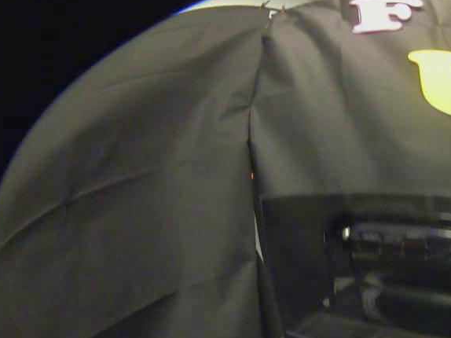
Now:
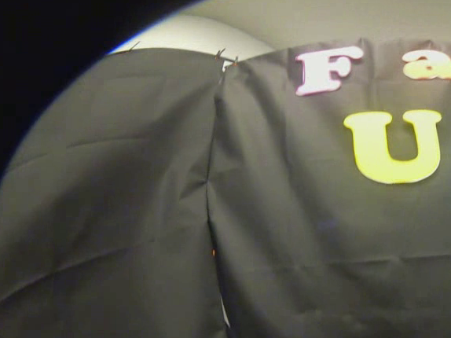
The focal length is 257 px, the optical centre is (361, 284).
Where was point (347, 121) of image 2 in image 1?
[412, 55]
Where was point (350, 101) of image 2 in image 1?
[413, 40]
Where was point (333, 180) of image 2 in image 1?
[397, 106]
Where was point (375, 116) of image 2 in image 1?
[443, 54]
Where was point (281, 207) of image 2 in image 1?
[335, 130]
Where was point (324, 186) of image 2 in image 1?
[387, 112]
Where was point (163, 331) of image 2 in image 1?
[183, 261]
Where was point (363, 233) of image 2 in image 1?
[428, 166]
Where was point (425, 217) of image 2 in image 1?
out of view
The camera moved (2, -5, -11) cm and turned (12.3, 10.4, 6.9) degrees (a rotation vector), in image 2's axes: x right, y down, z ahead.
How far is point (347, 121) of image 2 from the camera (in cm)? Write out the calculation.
Match in image 1: (412, 55)
Lens distortion: too large to triangulate
Estimated depth ≈ 71.0 cm
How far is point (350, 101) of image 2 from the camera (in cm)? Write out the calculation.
Match in image 1: (413, 40)
Lens distortion: too large to triangulate
Estimated depth ≈ 68.6 cm
